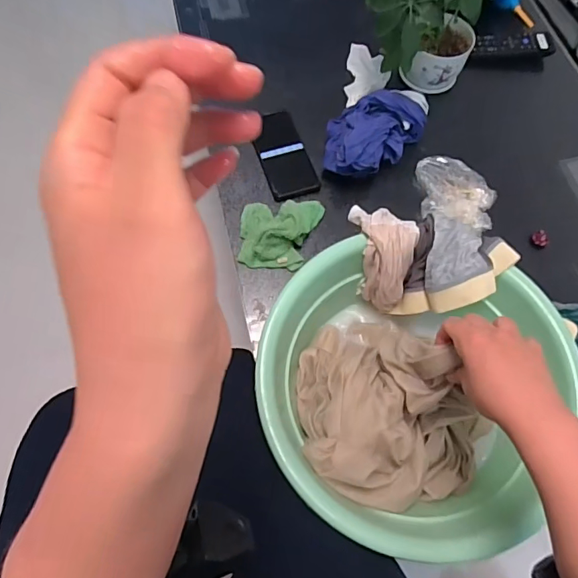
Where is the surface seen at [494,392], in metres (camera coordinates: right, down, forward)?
(0.159, 0.080, 0.358)

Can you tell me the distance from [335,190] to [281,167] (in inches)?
3.67

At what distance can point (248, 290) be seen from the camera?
0.666 metres

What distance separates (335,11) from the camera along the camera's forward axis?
2.943ft

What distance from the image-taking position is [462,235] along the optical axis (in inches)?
21.36

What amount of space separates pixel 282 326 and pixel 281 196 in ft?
0.885

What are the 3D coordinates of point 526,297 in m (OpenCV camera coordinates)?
(0.275, 0.010, 0.537)

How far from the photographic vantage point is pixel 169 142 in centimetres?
13.8

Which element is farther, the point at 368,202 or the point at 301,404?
the point at 368,202

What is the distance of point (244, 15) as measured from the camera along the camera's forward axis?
89.8 centimetres

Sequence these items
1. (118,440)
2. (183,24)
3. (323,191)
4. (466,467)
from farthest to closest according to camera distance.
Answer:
(183,24) → (323,191) → (466,467) → (118,440)

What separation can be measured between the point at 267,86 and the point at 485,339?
62.7 cm

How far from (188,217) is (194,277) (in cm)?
1.8

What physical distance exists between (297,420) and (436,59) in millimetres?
607

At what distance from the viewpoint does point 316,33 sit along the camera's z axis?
34.58 inches

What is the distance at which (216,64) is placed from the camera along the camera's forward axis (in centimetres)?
15.8

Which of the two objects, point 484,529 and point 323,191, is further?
point 323,191

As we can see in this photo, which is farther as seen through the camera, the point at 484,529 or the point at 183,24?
the point at 183,24

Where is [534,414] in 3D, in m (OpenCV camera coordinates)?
(0.177, 0.091, 0.333)

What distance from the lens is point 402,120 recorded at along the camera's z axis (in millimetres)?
730

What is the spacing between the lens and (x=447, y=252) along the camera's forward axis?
0.540 meters

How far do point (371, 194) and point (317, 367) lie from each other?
1.058 feet

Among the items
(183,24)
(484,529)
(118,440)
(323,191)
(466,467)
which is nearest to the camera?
(118,440)
